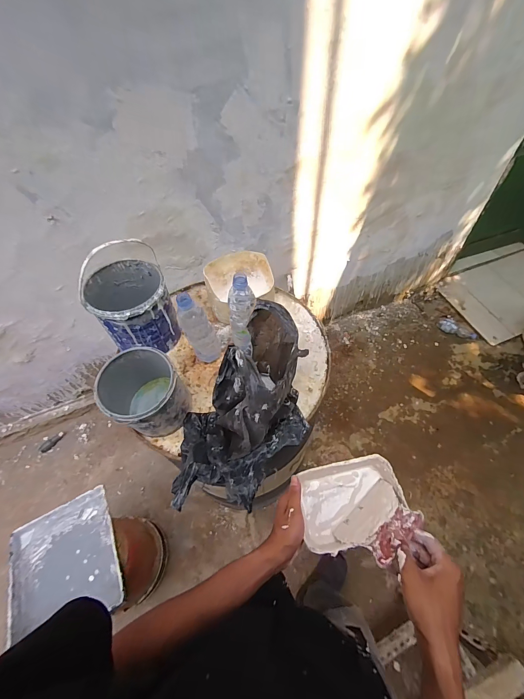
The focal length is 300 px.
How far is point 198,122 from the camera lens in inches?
36.13

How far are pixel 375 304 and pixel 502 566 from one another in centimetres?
157.3

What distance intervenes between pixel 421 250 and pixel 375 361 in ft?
2.513

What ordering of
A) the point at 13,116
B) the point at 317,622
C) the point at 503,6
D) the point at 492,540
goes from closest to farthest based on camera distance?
the point at 317,622 → the point at 13,116 → the point at 503,6 → the point at 492,540

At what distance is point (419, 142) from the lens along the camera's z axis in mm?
1223

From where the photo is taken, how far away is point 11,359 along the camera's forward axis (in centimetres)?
136.2

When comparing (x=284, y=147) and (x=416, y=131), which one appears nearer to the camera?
(x=284, y=147)

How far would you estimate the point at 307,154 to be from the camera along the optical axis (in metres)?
1.109

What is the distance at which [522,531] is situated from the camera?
1.363 meters

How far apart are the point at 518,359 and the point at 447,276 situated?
805 millimetres

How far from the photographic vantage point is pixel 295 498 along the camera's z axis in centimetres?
48.5

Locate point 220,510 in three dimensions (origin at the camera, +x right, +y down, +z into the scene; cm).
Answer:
(-18.8, 77.2, 145.6)

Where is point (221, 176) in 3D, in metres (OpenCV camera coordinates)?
(-0.131, -0.595, 1.056)

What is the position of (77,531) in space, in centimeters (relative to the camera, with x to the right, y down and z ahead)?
(-59.2, 59.5, 102.1)

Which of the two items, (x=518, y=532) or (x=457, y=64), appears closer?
(x=457, y=64)

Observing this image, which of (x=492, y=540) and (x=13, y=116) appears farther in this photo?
(x=492, y=540)

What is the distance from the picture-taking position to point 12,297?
1159 millimetres

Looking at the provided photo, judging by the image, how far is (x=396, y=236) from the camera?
163.5 centimetres

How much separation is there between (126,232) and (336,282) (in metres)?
1.137

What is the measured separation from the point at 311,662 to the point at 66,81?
1.273 meters

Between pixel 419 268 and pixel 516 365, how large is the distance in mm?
895

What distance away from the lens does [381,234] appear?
5.193ft

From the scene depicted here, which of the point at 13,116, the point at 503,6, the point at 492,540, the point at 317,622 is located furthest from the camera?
the point at 492,540
